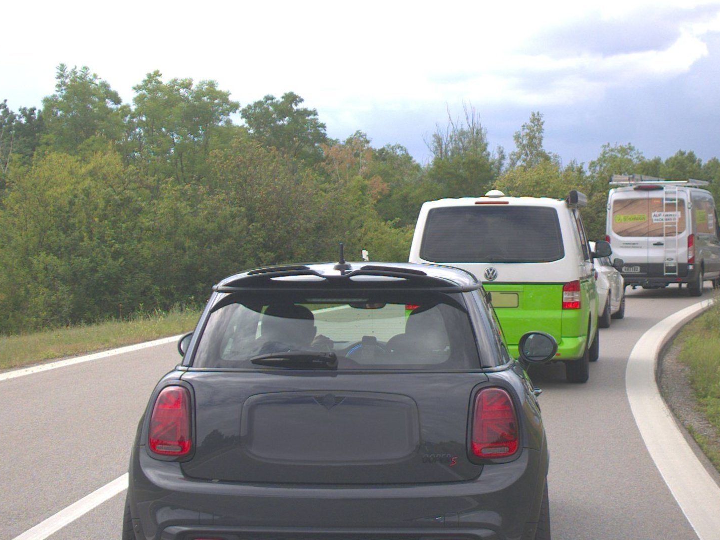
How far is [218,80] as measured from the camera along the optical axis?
58.3m

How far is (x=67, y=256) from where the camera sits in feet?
131

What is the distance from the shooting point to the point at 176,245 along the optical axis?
43.0m

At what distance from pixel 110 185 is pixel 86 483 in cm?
3239

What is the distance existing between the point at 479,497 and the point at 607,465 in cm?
529

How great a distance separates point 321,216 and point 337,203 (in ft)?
13.5

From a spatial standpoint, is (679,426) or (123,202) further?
(123,202)

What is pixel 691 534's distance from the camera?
8876 mm

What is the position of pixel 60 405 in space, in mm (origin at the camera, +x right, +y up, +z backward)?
(-2773, -1243, -15798)

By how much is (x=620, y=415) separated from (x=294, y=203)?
32466 millimetres

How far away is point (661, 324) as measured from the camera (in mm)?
28308

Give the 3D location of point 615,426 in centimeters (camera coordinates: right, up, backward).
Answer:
(205, -125, -1378)

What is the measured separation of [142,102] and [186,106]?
1.54 meters

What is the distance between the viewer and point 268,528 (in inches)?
253

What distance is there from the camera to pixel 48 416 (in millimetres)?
14830

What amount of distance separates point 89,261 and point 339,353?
32849 millimetres

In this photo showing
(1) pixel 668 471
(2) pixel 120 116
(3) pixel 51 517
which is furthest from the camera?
(2) pixel 120 116

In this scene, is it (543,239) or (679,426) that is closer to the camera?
(679,426)

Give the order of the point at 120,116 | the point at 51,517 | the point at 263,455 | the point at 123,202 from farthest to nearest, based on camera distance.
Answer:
the point at 120,116
the point at 123,202
the point at 51,517
the point at 263,455

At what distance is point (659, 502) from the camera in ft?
32.6

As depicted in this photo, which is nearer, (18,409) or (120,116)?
(18,409)

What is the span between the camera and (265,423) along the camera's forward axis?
6.67 metres

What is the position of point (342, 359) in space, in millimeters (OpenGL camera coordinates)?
(-86, -427, -8231)
